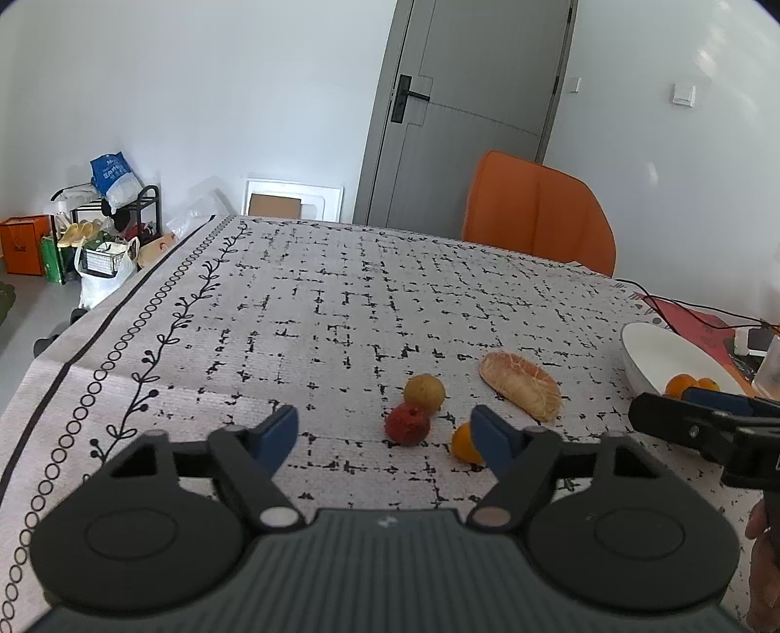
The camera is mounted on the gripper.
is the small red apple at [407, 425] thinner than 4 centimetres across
Yes

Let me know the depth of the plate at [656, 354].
Approximately 32.3 centimetres

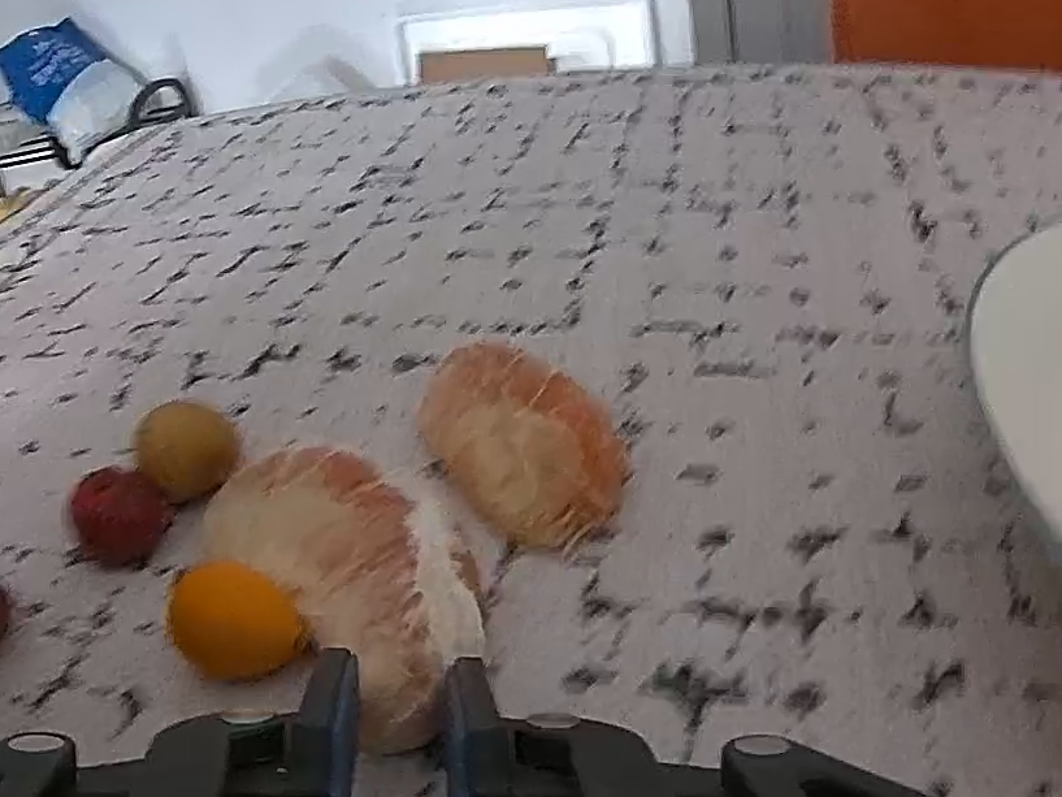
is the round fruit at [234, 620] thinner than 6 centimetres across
Yes

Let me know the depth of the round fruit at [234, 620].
Approximately 18.2 centimetres

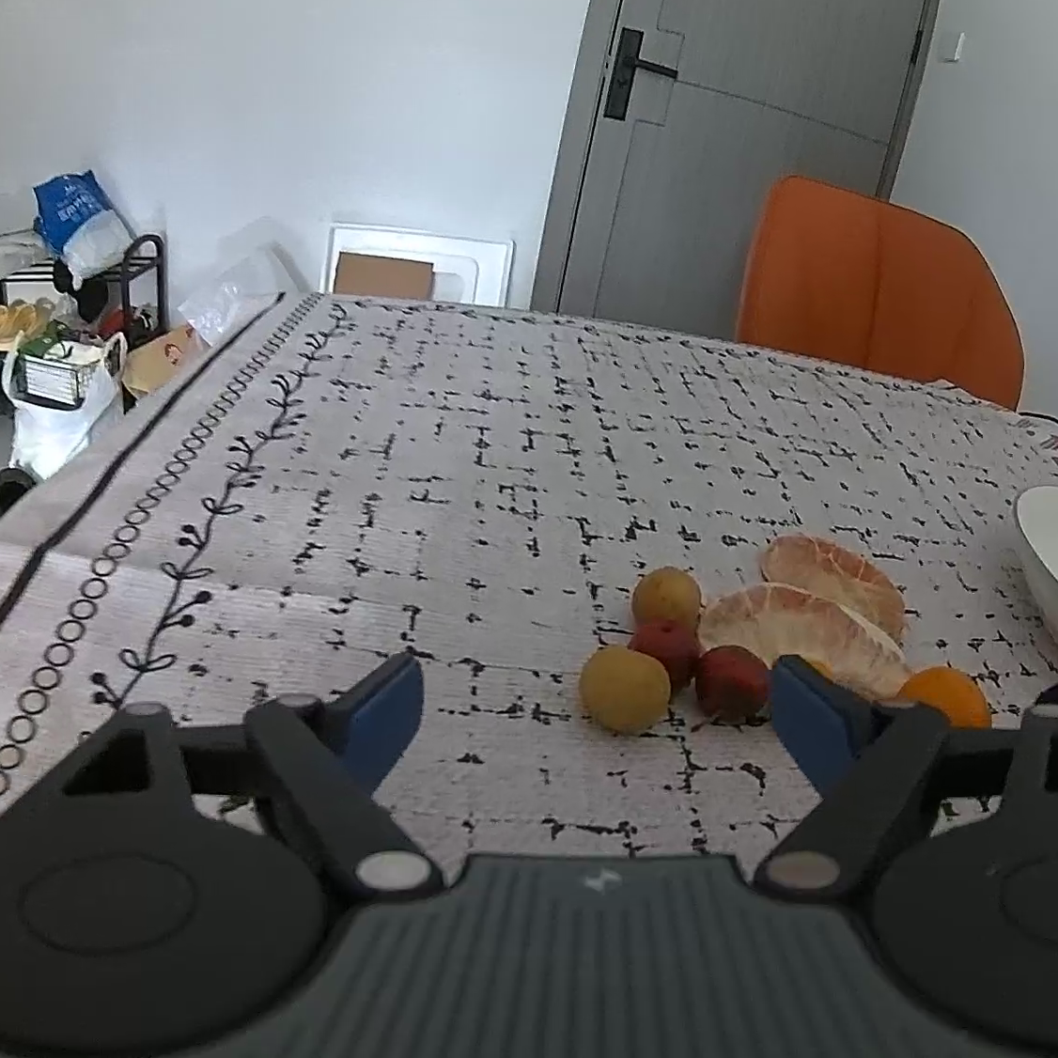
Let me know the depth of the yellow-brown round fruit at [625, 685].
Approximately 20.6 centimetres

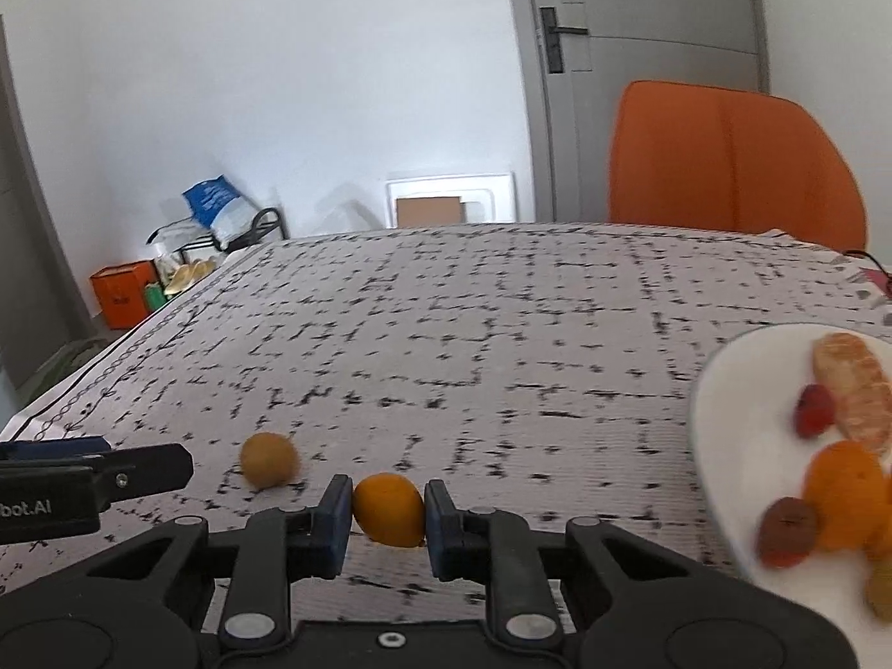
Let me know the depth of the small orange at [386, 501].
Approximately 12.3 centimetres

